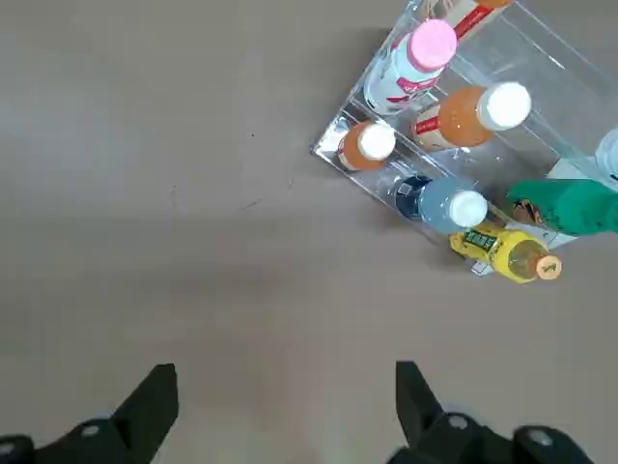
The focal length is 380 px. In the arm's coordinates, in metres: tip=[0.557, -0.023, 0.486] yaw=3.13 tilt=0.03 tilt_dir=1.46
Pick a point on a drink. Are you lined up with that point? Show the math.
Drink: at (466, 120)
Going straight down, the gripper lands at: (307, 225)
Error right in the picture ≈ 0.157 m
Error up in the picture ≈ 0.132 m
Picture right, in the arm's axes = (cos(yaw), sin(yaw)) = (cos(3.13), sin(3.13)) = (-1.000, 0.012)
Picture up, in the arm's axes = (-sin(yaw), cos(yaw)) = (-0.012, -1.000)
Move = error right × picture right + error up × picture up = 0.157 × (-1.000, 0.012) + 0.132 × (-0.012, -1.000) = (-0.159, -0.130) m
Target = tip + move = (0.557, -0.023) + (-0.159, -0.130) = (0.398, -0.153) m
Distance to move = √((-0.159)² + (-0.130)²) = 0.205 m
Lined up (within 0.02 m)? 0.205 ≥ 0.02, so no
